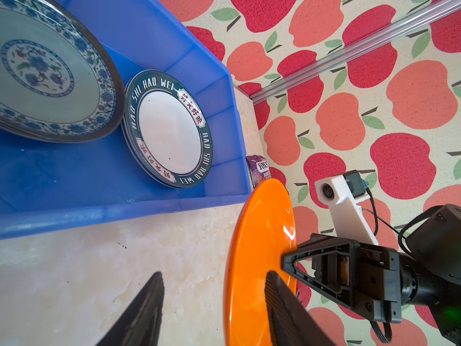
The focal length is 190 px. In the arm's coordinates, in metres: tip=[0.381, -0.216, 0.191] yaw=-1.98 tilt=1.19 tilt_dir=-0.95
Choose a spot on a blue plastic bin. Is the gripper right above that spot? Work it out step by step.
Blue plastic bin: at (22, 186)
Going straight down, the gripper lands at: (69, 277)
Error right in the picture ≈ -0.060 m
Error up in the picture ≈ 0.069 m
Picture right, in the arm's axes = (cos(yaw), sin(yaw)) = (cos(-1.98), sin(-1.98)) = (-0.398, -0.917)
Picture up, in the arm's axes = (-sin(yaw), cos(yaw)) = (0.917, -0.398)
Move = error right × picture right + error up × picture up = -0.060 × (-0.398, -0.917) + 0.069 × (0.917, -0.398) = (0.087, 0.028) m
Target = tip + move = (0.381, -0.216) + (0.087, 0.028) = (0.468, -0.188) m
Distance to move = √(0.087² + 0.028²) = 0.091 m
Lined up (within 0.02 m)? 0.091 ≥ 0.02, so no
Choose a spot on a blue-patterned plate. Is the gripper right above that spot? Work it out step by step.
Blue-patterned plate: at (30, 72)
Going straight down, the gripper lands at: (69, 277)
Error right in the picture ≈ -0.089 m
Error up in the picture ≈ 0.158 m
Picture right, in the arm's axes = (cos(yaw), sin(yaw)) = (cos(-1.98), sin(-1.98)) = (-0.398, -0.917)
Picture up, in the arm's axes = (-sin(yaw), cos(yaw)) = (0.917, -0.398)
Move = error right × picture right + error up × picture up = -0.089 × (-0.398, -0.917) + 0.158 × (0.917, -0.398) = (0.180, 0.019) m
Target = tip + move = (0.381, -0.216) + (0.180, 0.019) = (0.561, -0.197) m
Distance to move = √(0.180² + 0.019²) = 0.181 m
Lined up (within 0.02 m)? 0.181 ≥ 0.02, so no
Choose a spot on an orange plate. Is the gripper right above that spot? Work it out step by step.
Orange plate: at (264, 238)
Going straight down, the gripper lands at: (69, 277)
Error right in the picture ≈ 0.110 m
Error up in the picture ≈ 0.033 m
Picture right, in the arm's axes = (cos(yaw), sin(yaw)) = (cos(-1.98), sin(-1.98)) = (-0.398, -0.917)
Picture up, in the arm's axes = (-sin(yaw), cos(yaw)) = (0.917, -0.398)
Move = error right × picture right + error up × picture up = 0.110 × (-0.398, -0.917) + 0.033 × (0.917, -0.398) = (-0.014, -0.114) m
Target = tip + move = (0.381, -0.216) + (-0.014, -0.114) = (0.367, -0.330) m
Distance to move = √((-0.014)² + (-0.114)²) = 0.115 m
Lined up (within 0.02 m)? 0.115 ≥ 0.02, so no
